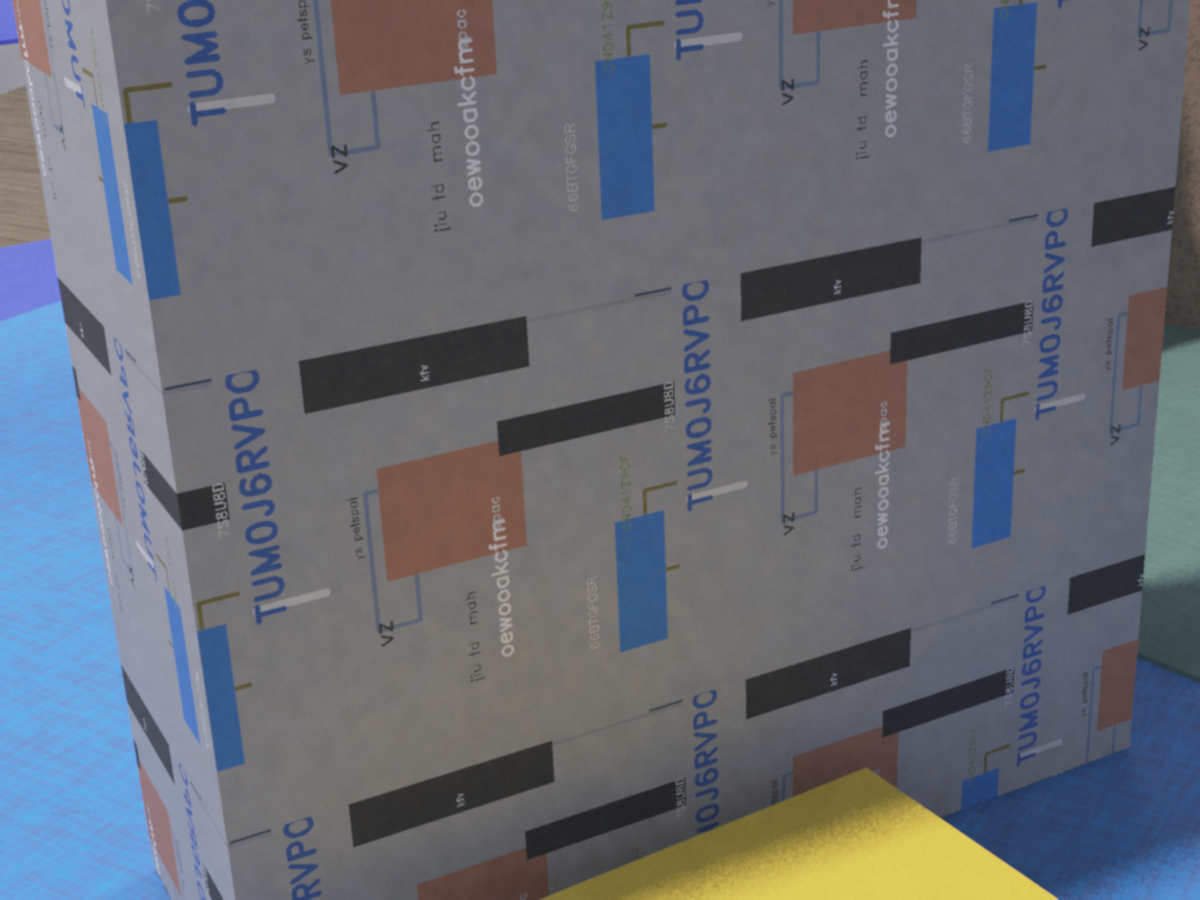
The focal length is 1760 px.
Q: Tell me the distance from the viewpoint to the point at 863,53.
A: Approx. 254 mm.
Q: Would you say the point at 828,461 sits under 100 mm away from the camera?
A: No.
Q: Straight-line distance, the point at 714,655 to the point at 603,617?
A: Approx. 23 mm.
Q: Straight-line distance, the point at 1195,32 to the point at 863,53?
A: Approx. 311 mm.
Q: Which is the closer of the two, the point at 364,673 or the point at 1195,32?
A: The point at 364,673.
Q: From where this photo was taken, how far away is the point at 859,862?
A: Approx. 258 mm.
Q: The point at 859,862 to the point at 828,461, how far?
A: Approx. 61 mm.
Q: Report the depth value at the point at 603,617.
A: Approx. 263 mm.
